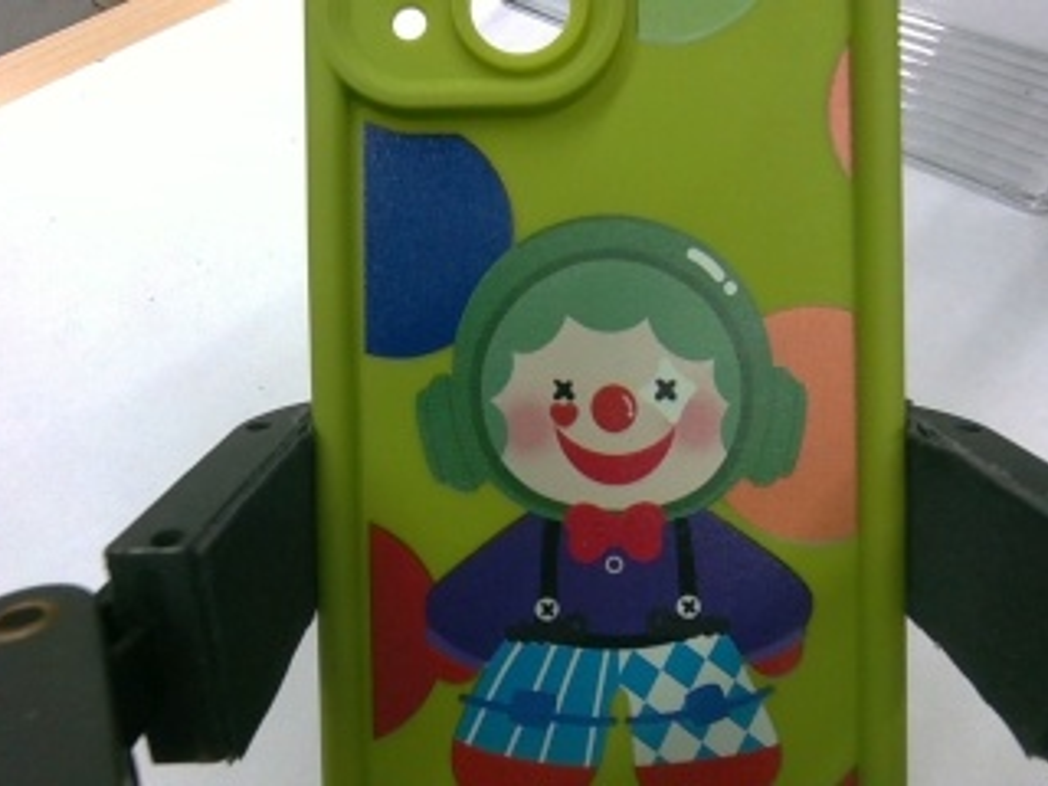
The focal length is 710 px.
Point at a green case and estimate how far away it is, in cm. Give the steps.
Position in the image: (607, 391)
Edge pixels: (316, 392), (902, 392)
Size in pixels = 902 - 316 = 586 px
True size: about 6.7 cm
Depth = focal length * true size / size in pixels = 710 * 6.7 / 586 = 8.1 cm
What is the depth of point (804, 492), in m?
0.082
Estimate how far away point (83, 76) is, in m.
0.320
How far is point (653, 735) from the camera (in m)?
0.080
